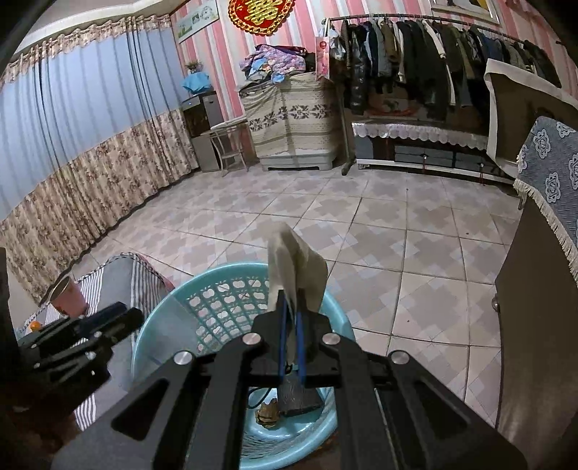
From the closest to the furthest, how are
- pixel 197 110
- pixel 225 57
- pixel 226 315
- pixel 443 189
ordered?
pixel 226 315, pixel 443 189, pixel 225 57, pixel 197 110

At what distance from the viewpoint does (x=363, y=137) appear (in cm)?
158.0

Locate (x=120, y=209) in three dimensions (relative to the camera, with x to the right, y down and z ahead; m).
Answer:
(-1.965, -0.315, 2.001)

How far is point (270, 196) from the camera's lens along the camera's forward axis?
163.2 cm

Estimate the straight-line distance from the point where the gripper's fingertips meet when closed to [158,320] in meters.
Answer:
0.210

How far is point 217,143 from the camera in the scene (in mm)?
2391

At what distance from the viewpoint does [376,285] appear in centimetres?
81.4

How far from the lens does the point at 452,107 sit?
3.329 ft

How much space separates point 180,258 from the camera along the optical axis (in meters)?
1.216

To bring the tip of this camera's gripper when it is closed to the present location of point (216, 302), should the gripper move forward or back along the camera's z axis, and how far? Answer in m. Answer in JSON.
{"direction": "forward", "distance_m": 0.168}

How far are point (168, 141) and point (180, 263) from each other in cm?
200.0

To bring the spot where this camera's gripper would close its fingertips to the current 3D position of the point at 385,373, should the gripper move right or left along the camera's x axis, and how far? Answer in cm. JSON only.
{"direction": "right", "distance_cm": 3.2}

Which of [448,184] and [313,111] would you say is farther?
[313,111]

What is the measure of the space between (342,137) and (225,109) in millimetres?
1547

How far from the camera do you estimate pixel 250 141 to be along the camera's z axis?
7.572 ft

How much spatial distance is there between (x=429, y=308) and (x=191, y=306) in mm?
766

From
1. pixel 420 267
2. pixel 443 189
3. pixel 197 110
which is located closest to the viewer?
pixel 420 267

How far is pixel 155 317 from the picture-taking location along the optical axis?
231 mm

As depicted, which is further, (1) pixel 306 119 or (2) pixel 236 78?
(2) pixel 236 78

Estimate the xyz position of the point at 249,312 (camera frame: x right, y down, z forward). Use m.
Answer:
(-0.063, 0.114, 0.321)

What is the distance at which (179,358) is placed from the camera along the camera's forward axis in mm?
62

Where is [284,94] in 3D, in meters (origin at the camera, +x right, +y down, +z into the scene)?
(-0.050, -1.156, 1.548)

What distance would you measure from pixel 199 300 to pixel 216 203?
5.165 ft

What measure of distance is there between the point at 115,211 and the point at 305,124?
2224 millimetres

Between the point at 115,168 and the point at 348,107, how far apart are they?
2.489 m

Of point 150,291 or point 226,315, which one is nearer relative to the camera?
point 226,315

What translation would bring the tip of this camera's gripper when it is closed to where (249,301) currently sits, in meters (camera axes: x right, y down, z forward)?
(-0.061, 0.056, 0.179)
